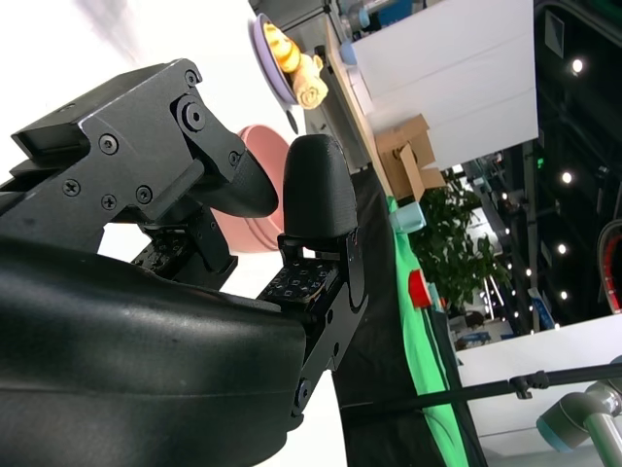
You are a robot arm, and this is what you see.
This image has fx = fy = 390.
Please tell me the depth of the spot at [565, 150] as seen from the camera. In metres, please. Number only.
3.556

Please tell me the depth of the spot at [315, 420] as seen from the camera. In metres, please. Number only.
0.476

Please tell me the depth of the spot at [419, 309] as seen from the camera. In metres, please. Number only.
0.938

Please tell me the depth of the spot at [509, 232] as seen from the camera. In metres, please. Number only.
4.187

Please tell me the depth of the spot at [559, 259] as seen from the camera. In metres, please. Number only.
4.110

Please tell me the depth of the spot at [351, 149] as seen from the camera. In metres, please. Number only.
1.872

